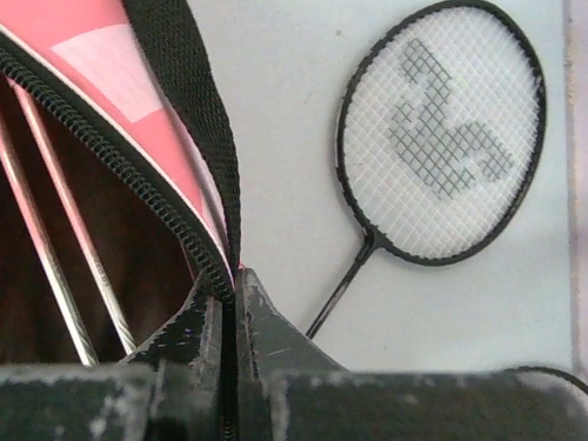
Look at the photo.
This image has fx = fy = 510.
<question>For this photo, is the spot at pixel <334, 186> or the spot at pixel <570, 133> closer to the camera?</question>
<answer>the spot at pixel <334, 186></answer>
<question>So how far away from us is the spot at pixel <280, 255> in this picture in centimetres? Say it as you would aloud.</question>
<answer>thirty-nine centimetres</answer>
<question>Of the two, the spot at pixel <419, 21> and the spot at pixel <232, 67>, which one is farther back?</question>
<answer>the spot at pixel <419, 21></answer>
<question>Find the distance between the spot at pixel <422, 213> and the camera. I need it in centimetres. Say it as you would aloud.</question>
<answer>forty-four centimetres</answer>
